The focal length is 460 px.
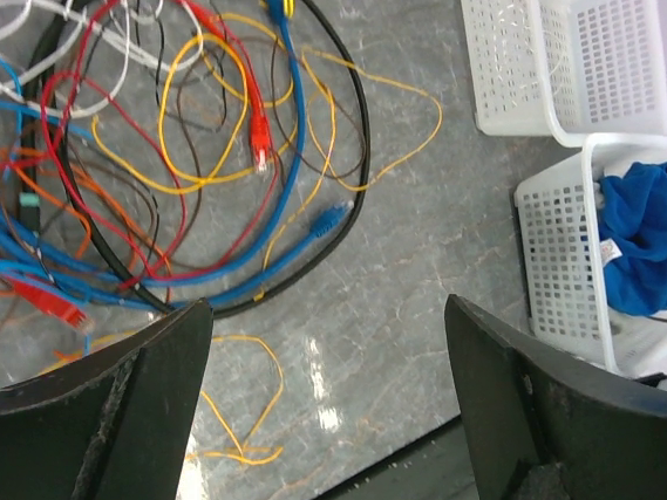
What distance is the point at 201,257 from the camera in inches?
12.43

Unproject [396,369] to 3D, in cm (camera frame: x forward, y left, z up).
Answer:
(41.9, -5.8, -10.9)

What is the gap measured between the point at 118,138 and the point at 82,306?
4.19 inches

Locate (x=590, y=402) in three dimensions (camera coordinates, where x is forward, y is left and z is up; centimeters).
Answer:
(6.7, -3.8, -2.3)

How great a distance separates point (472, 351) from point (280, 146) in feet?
0.916

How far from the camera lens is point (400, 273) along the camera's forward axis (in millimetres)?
432

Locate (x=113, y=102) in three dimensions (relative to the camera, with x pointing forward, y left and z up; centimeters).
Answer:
(28.8, 13.9, 9.3)

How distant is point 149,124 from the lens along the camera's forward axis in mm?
302

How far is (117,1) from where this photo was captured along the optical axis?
0.966 feet

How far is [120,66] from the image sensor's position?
0.962ft

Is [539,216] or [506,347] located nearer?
[506,347]

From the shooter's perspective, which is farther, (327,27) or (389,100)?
(389,100)

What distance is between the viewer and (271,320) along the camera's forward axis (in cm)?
34.6

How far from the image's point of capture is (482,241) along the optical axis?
0.514 meters

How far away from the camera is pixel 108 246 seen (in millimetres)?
269

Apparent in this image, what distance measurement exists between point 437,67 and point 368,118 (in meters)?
0.130

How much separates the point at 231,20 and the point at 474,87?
0.288 meters

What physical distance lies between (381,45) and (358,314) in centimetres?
26.0

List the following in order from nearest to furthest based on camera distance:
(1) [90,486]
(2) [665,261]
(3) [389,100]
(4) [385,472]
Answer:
(1) [90,486] < (4) [385,472] < (3) [389,100] < (2) [665,261]

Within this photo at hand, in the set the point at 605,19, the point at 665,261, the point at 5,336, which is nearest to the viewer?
the point at 5,336

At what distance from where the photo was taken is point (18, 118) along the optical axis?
0.810 ft

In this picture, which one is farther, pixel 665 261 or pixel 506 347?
pixel 665 261

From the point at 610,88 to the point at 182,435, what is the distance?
756mm
